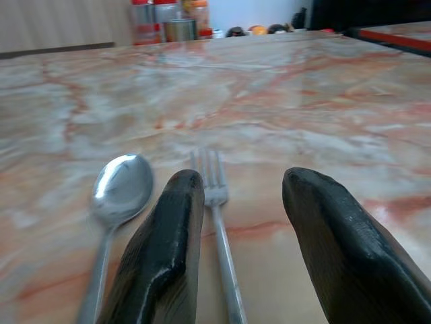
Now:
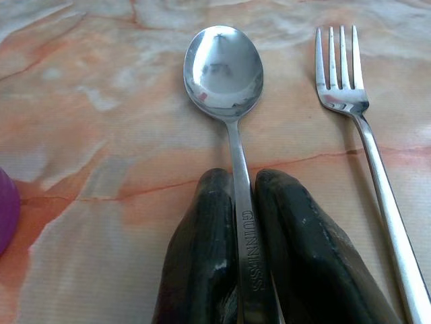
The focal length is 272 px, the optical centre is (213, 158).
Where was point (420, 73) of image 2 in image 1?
[267, 172]
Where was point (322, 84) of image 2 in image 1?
hidden
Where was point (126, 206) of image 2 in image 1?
[23, 304]
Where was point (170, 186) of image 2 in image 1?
[67, 280]
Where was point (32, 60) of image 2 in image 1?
out of view
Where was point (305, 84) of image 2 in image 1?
hidden
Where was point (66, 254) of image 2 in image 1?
out of view
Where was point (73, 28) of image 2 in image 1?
[12, 165]
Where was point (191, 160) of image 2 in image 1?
[88, 257]
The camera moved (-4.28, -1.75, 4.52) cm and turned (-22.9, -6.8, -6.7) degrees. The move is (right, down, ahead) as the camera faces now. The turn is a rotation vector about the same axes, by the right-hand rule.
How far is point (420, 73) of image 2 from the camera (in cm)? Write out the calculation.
In image 1: (267, 172)
Lens distortion: small
With the camera's turn undone = (267, 172) rotated by (22.9, 6.8, 6.7) degrees = (311, 67)
Disparity in x = 311 - 420 = -109 px
Pixels from centre = 311 - 213 = 98 px
Depth = (focal length * move right - pixels from centre * move ahead) / disparity = (272 * (-4.28) - 98 * 4.52) / (-109) = (-1164.16 - 442.96) / (-109) = -1607.12 / (-109) = 14.7 cm
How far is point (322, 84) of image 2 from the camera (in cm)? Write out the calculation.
In image 1: hidden, so can't triangulate
Estimated depth: about 14.1 cm
